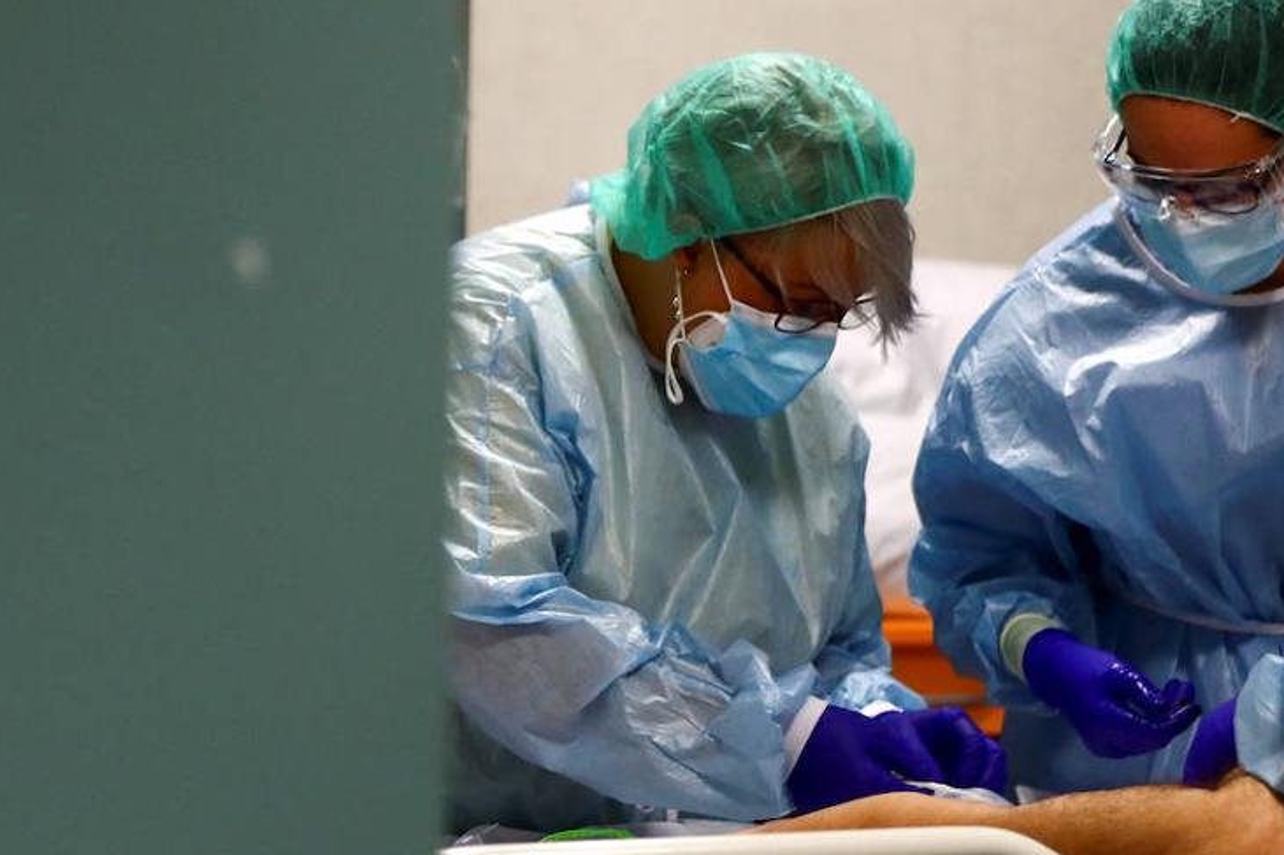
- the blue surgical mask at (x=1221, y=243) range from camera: 2.8 m
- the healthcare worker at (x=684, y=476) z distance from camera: 2.9 m
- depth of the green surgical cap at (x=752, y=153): 2.9 m
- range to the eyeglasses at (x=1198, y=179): 2.8 m
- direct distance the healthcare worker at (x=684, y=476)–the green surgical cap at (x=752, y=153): 0.3 m
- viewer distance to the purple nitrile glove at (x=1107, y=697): 2.8 m
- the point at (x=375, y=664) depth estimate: 1.6 m
